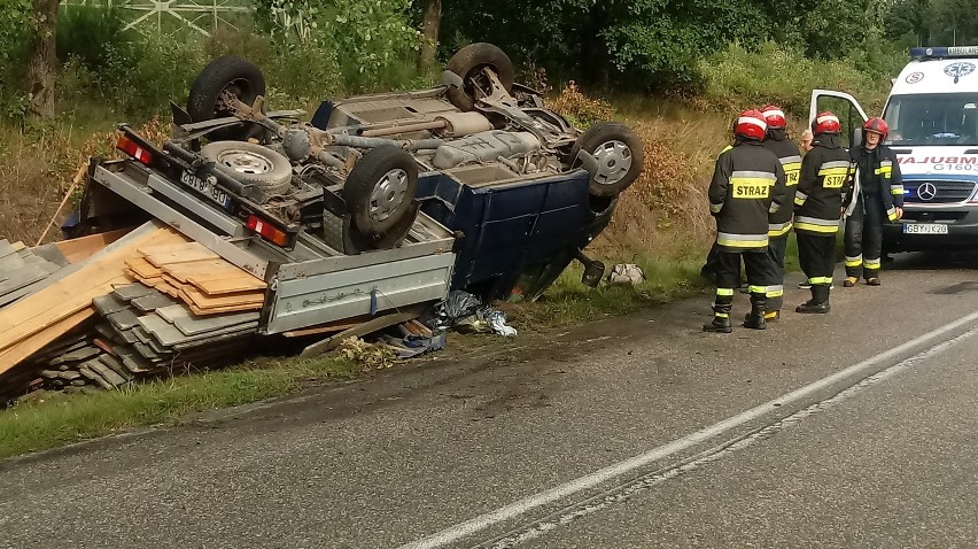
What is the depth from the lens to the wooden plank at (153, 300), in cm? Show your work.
Edges: (130, 301), (175, 303)
True size parallel to the image plane ≈ 26.3 cm
Size in the image = √((175 - 130)² + (303 - 301)²) = 45 px
Focal length ≈ 1100 px
Depth = focal length · true size / size in the image = 1100 · 26.3 / 45 = 642.9 cm
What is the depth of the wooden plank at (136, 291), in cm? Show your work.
Edges: (114, 295), (151, 288)
True size parallel to the image plane ≈ 22.2 cm
Size in the image = √((151 - 114)² + (295 - 288)²) = 38 px
Depth = focal length · true size / size in the image = 1100 · 22.2 / 38 = 642.6 cm
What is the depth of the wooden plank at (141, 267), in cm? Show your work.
Edges: (130, 258), (159, 276)
True size parallel to the image plane ≈ 20.5 cm
Size in the image = √((159 - 130)² + (276 - 258)²) = 34 px
Depth = focal length · true size / size in the image = 1100 · 20.5 / 34 = 663.2 cm
